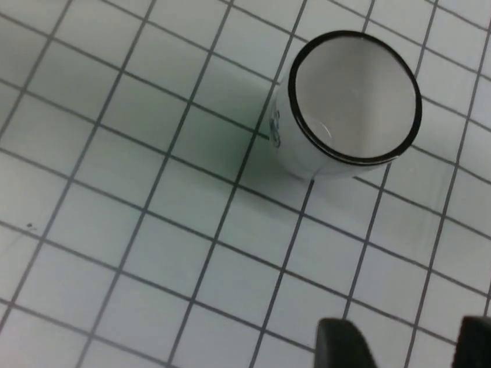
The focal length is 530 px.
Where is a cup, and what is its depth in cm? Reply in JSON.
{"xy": [346, 115], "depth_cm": 32.9}
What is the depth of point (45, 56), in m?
0.33
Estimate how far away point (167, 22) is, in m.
0.36
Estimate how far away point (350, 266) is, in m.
0.35
